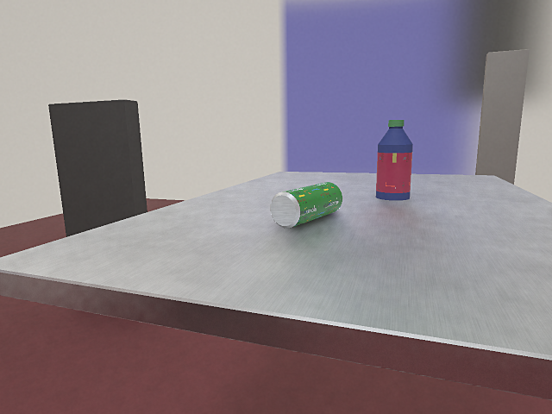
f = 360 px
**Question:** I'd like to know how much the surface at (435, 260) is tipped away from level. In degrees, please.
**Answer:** 0 degrees.

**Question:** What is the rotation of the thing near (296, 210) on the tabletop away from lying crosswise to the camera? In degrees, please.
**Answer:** 52 degrees.

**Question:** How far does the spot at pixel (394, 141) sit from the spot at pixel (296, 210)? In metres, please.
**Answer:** 0.316 meters.

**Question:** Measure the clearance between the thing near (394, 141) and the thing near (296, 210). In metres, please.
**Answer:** 0.165 meters.

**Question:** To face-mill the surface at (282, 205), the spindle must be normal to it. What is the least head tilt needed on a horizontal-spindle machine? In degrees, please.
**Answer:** 0 degrees.

